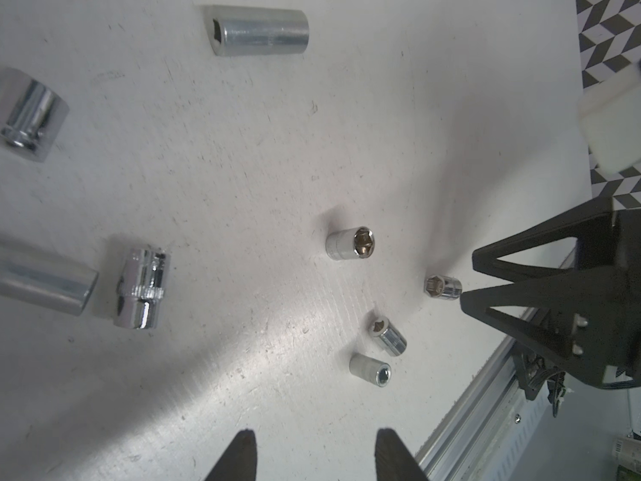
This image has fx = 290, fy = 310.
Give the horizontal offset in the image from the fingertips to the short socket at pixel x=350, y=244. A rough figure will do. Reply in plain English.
Probably 3 cm right.
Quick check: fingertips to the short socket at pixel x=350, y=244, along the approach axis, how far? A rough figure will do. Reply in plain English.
Estimated 8 cm.
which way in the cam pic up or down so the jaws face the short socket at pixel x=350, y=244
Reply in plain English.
Looks like up.
